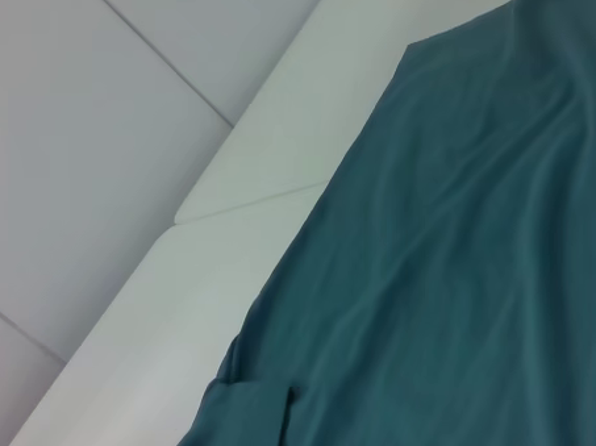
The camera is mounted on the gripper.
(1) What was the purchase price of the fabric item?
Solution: The price cannot be determined from the photo.
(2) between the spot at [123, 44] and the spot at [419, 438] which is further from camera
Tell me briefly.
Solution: The spot at [123, 44] lies farther out.
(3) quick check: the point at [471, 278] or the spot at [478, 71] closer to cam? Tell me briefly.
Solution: The point at [471, 278], by the look of it.
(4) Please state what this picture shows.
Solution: The picture shows a piece of dark teal fabric with soft folds against a pale, plain surface, seen at a tilted angle.
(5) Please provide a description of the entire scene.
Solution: A dark teal cloth with gentle creases occupies the right and lower parts of the view. Beside it is a smooth, whitish surface, and pale grey panels separated by thin seams appear at the upper left. The view is tilted, so the edges of the surfaces run diagonally.
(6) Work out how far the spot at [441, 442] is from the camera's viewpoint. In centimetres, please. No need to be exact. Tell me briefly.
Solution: Depth: 41 centimetres.
